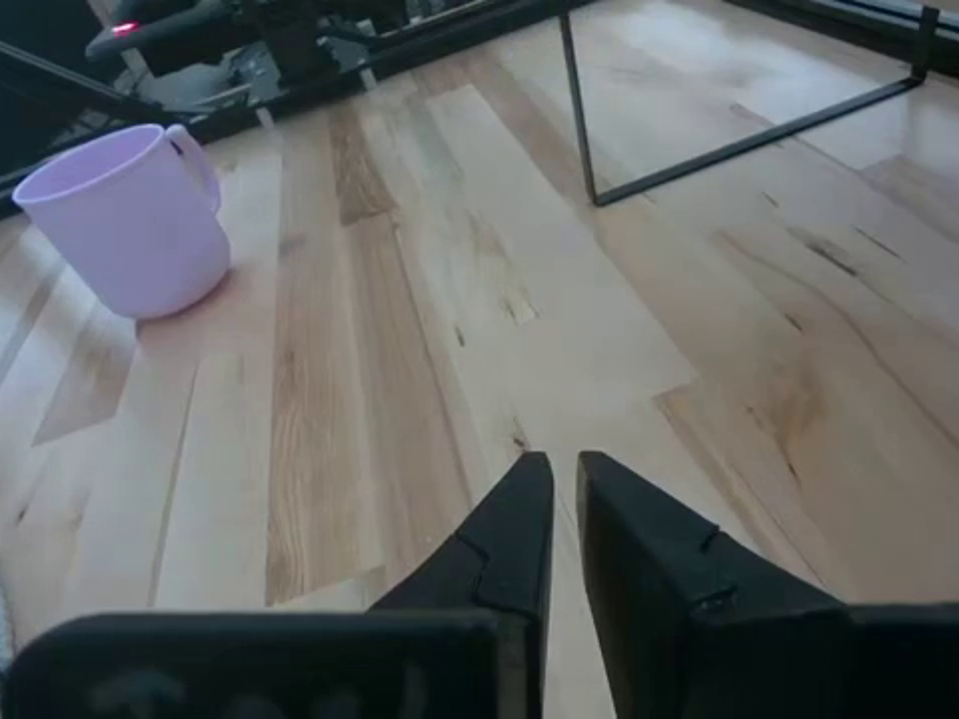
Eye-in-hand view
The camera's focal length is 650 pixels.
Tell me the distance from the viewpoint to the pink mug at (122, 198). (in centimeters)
34.3 cm
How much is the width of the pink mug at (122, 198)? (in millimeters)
103 mm
